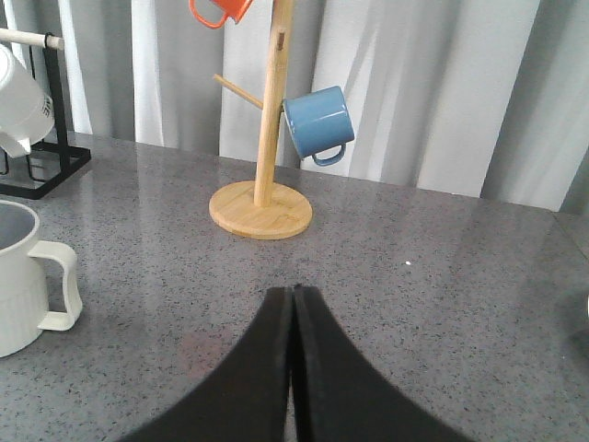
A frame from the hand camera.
From where the picture was taken, the spot at pixel (374, 374) is about 7.5 cm away.
From where the picture was taken, the spot at pixel (346, 319) is about 42.7 cm away.
From where the picture was taken, the spot at pixel (2, 367) is about 33.8 cm away.
From where the picture was taken, the spot at pixel (304, 47) is about 64.3 cm away.
From where the picture was taken, the spot at pixel (265, 281) is about 45.9 cm away.
From where the picture was taken, the spot at pixel (203, 195) is about 59.5 cm away.
From the spot at pixel (346, 319) to the spot at pixel (203, 195) it is 26.9 cm.
